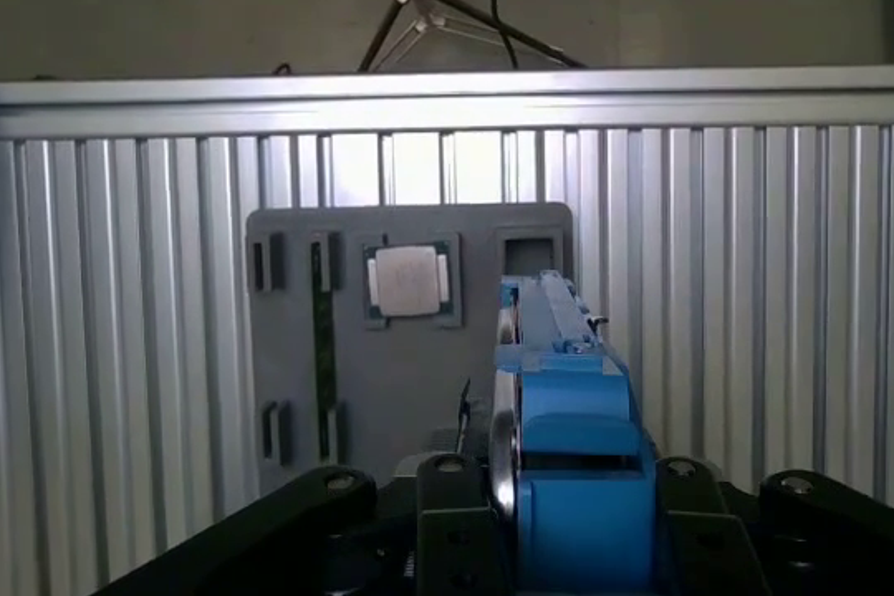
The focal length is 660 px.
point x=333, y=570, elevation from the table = 31.6 centimetres
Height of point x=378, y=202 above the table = 0.0 centimetres
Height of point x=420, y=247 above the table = 2.3 centimetres
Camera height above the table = 41.8 centimetres
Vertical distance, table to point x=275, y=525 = 32.5 centimetres
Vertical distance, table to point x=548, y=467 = 30.8 centimetres
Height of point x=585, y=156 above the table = 0.0 centimetres
